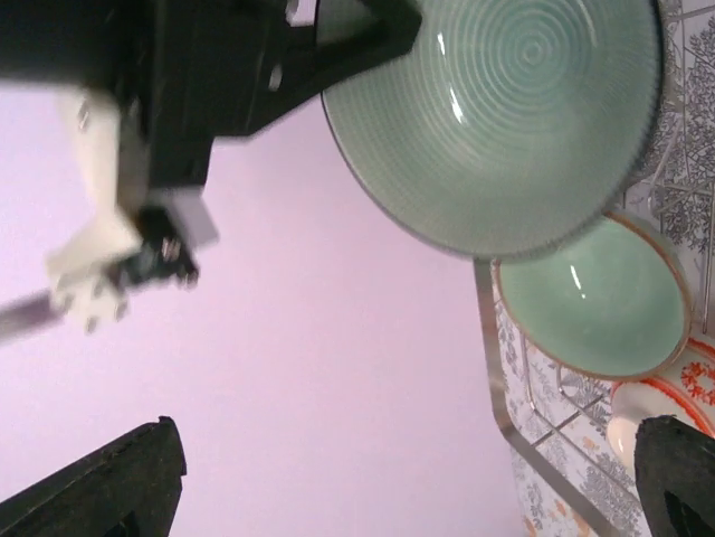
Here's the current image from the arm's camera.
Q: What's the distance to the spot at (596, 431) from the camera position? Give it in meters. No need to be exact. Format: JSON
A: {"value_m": 0.46}
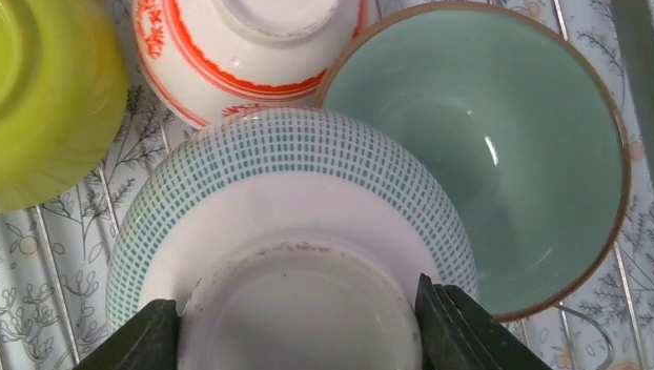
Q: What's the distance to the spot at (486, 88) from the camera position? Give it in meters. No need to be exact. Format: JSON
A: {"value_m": 0.18}
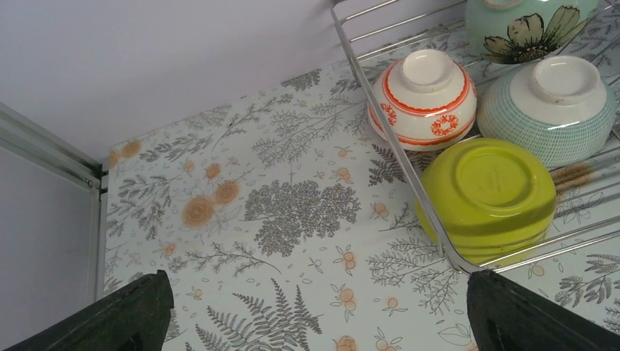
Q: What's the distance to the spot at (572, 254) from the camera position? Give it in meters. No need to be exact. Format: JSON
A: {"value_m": 0.28}
